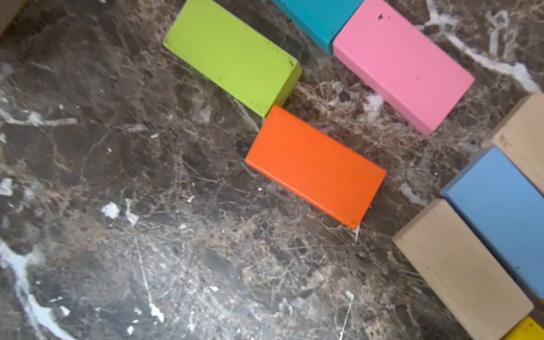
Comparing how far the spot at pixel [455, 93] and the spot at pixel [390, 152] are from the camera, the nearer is the spot at pixel [455, 93].
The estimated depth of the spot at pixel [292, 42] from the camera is 170 mm.
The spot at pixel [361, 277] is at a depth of 153 mm.
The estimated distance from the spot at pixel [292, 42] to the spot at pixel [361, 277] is 117 mm.
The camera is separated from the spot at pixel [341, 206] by 143 mm.
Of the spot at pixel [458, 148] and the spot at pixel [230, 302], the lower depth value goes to the spot at pixel [458, 148].
